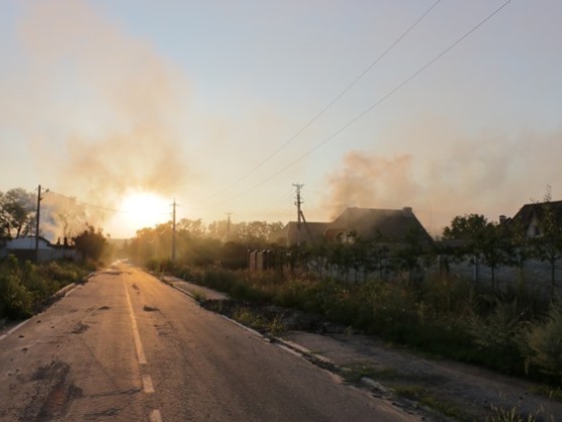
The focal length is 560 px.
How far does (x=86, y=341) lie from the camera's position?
41.4ft

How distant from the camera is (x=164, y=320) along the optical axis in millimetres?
17297

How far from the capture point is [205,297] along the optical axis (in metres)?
26.7

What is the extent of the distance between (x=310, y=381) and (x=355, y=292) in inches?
339

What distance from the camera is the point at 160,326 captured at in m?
15.7

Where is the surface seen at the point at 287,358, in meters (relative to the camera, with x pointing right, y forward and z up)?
(0.13, 11.00, -2.90)

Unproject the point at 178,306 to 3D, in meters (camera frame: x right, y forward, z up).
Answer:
(-4.19, 22.90, -3.93)

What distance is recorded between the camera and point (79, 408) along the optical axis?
22.8ft

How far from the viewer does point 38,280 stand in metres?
26.0

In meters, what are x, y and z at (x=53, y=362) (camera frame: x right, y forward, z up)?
(-4.12, 10.05, -2.74)

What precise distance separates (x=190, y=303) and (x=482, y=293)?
13979 millimetres

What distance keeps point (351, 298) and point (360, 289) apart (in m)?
0.87

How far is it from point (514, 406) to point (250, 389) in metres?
3.56

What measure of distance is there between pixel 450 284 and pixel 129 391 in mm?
9985

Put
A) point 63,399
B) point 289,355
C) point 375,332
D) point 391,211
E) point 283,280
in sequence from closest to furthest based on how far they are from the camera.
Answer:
point 63,399
point 289,355
point 375,332
point 283,280
point 391,211

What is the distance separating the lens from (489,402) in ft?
24.7

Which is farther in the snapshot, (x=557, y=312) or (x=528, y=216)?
(x=528, y=216)

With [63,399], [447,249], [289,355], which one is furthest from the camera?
[447,249]

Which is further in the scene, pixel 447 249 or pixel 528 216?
pixel 528 216

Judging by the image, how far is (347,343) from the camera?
1261 centimetres

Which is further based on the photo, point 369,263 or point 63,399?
point 369,263

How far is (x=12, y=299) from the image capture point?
717 inches

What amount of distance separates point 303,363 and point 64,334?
21.9 feet
